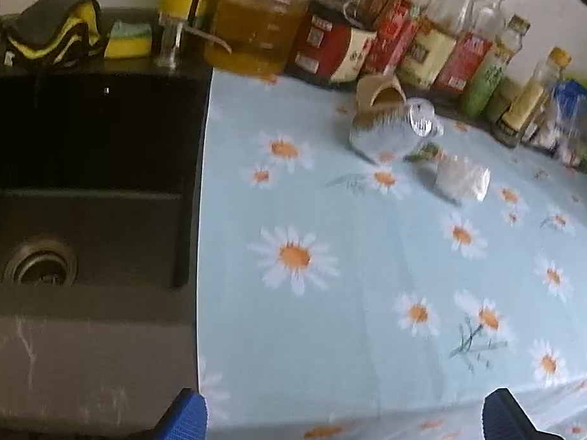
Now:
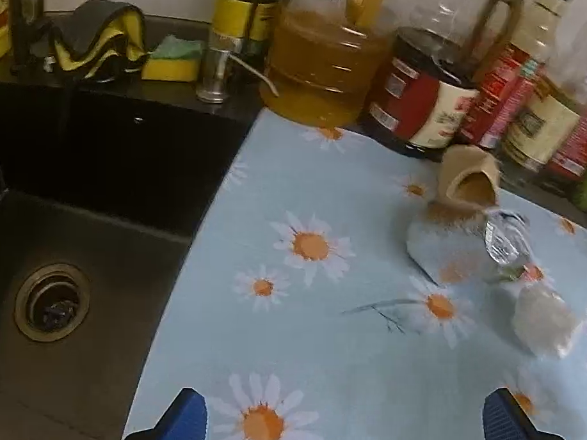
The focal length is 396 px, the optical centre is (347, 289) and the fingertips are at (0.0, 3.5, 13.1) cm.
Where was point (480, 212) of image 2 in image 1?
[401, 105]
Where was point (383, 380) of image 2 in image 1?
[362, 222]
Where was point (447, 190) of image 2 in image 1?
[369, 102]
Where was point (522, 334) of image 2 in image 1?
[447, 188]
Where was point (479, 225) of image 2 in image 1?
[402, 113]
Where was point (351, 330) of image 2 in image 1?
[330, 196]
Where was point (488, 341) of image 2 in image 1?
[424, 196]
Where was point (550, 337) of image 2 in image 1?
[468, 185]
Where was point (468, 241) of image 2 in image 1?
[395, 127]
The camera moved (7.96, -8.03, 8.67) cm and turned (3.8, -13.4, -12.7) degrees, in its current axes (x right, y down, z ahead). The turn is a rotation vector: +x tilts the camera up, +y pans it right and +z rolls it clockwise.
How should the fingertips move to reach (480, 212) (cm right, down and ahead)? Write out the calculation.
Match in image 1: (401, 105)
Lens distortion: too large to triangulate
Depth by eye ≈ 25.4 cm
Right of the camera ≈ 9.0 cm
Down from the camera ≈ -5.2 cm
From the fingertips = (right, down, depth) - fingertips = (9.0, -5.2, 25.4) - (0.0, 3.5, 13.1) = (9.0, -8.7, 12.3) cm
If I closed now, would that point be between the fingertips? no
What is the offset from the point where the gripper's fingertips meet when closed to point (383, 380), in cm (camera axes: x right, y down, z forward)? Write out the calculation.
Match in image 1: (362, 222)
Lens distortion: small
With the camera's turn undone = (362, 222) rotated by (-3.8, 13.4, 12.7) degrees = (468, 262)
Parallax in y = 262 - 380 = -118 px
Pixels from centre = 262 - 289 = -27 px
Depth = (focal length · move down - pixels from centre · move ahead) / parallax = (396 · (-8.03) - (-27) · 8.67) / (-118) = (-3179.88 - (-234.09)) / (-118) = -2945.79 / (-118) = 25.0 cm
Right of the camera = (x - centre x) · depth / focal length = (383 - 347) · 25.0 / 396 = 2.3 cm
Down from the camera = (y - centre y) · depth / focal length = (380 - 289) · 25.0 / 396 = 5.7 cm
From the fingertips = (right, down, depth) - fingertips = (2.3, 5.7, 25.0) - (0.0, 3.5, 13.1) = (2.3, 2.2, 11.9) cm
If I closed now, would that point be between the fingertips? no
